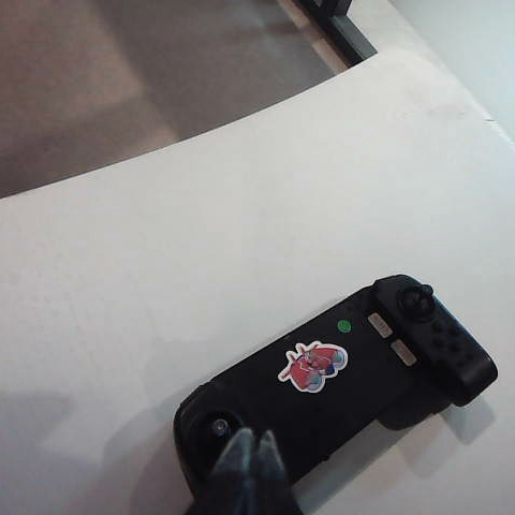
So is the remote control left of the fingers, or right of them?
Right

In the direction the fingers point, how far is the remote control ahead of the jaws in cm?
18.0 cm

